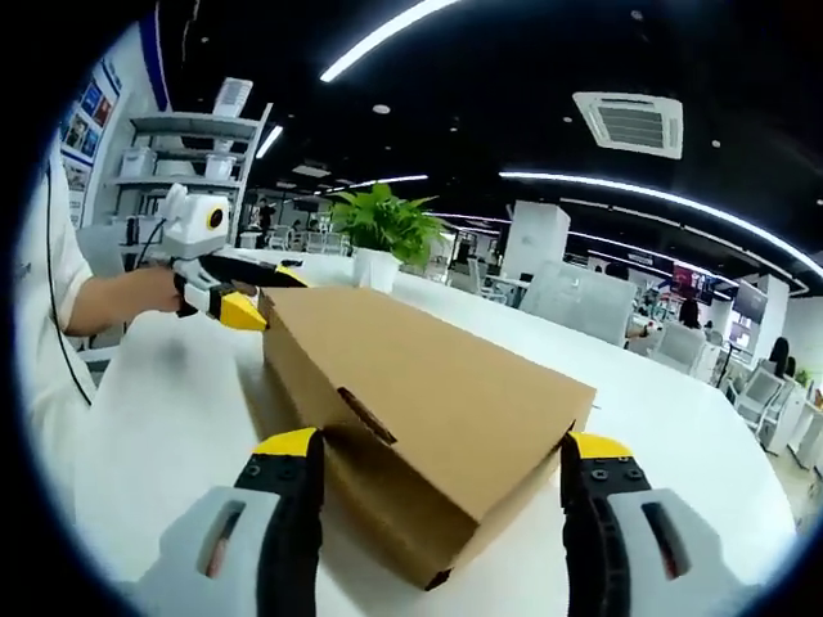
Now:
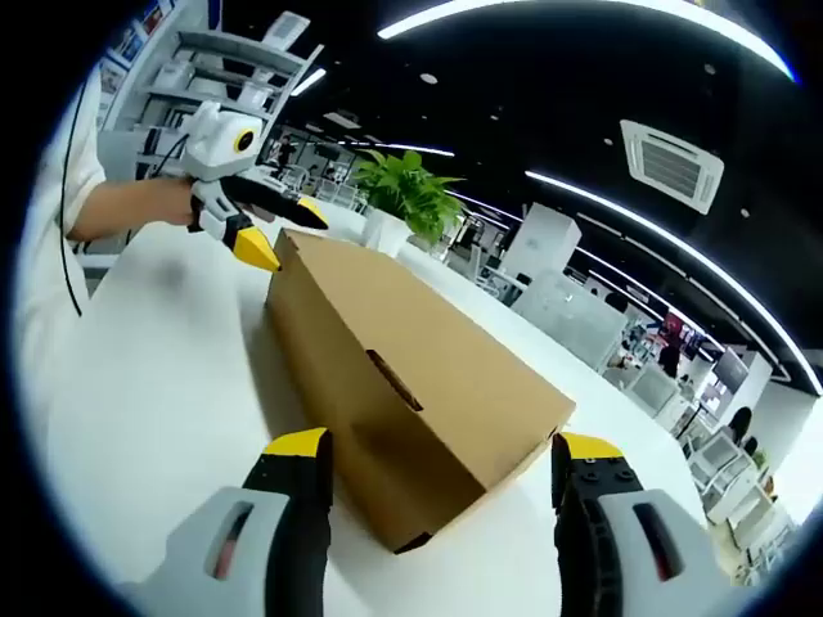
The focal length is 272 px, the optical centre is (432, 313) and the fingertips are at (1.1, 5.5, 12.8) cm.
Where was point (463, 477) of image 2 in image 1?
[453, 510]
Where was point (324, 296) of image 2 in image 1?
[298, 344]
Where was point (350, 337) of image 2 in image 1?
[323, 384]
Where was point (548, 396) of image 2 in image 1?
[563, 389]
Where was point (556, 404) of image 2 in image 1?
[573, 395]
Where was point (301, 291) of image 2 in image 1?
[283, 344]
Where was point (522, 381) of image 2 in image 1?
[529, 384]
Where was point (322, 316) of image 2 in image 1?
[300, 367]
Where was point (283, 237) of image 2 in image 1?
[262, 296]
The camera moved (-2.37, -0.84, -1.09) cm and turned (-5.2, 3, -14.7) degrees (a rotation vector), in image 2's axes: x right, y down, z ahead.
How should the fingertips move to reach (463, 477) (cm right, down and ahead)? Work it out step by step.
Same point in image 1: (453, 510)
Lens distortion: too large to triangulate
Depth by eye ~ 8.4 cm
Right of the camera ~ 1.1 cm
Down from the camera ~ 5.9 cm
Offset = (right, down, depth) - fingertips = (1.1, 5.9, 8.4) - (1.1, 5.5, 12.8) = (0.0, 0.4, -4.4) cm
Would closing now pinch that exact spot? maybe
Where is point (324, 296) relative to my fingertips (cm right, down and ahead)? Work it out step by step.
Same point in image 1: (298, 344)
Lens distortion: too large to triangulate
Depth by eye ~ 16.1 cm
Right of the camera ~ -6.8 cm
Down from the camera ~ -1.1 cm
Offset = (right, down, depth) - fingertips = (-6.8, -1.1, 16.1) - (1.1, 5.5, 12.8) = (-7.9, -6.6, 3.3) cm
Would closing now pinch that exact spot? no
